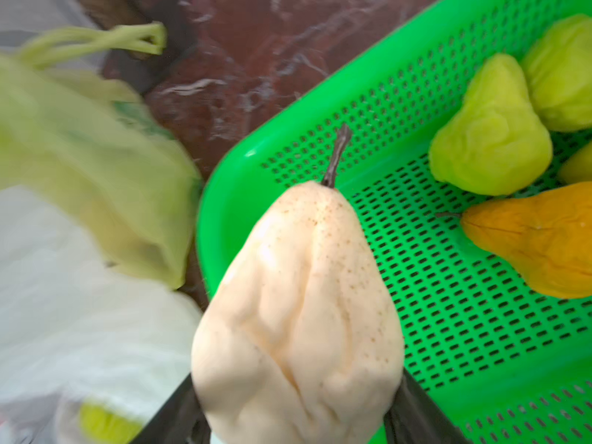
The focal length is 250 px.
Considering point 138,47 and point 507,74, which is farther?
point 138,47

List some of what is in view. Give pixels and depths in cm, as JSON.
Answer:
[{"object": "cream pear", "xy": [296, 306], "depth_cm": 7.2}]

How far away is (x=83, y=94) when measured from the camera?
19.9 cm

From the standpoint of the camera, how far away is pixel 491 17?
16.2 cm

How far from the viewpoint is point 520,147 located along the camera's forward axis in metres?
0.156

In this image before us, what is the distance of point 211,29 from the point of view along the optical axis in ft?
1.210

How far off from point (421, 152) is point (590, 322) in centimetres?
16.7

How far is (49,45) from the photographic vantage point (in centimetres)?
20.7

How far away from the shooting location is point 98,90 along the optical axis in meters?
0.227

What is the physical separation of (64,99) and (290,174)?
0.584ft

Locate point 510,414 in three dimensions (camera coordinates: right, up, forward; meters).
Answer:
(0.151, -0.126, 0.174)

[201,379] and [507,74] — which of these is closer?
[201,379]

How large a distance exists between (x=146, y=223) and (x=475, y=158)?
0.268 meters

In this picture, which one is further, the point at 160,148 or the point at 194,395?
the point at 160,148

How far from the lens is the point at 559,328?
0.181m

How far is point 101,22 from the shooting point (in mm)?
342

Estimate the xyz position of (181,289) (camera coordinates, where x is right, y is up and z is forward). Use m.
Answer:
(-0.138, -0.075, 0.300)

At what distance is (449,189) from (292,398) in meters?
0.217
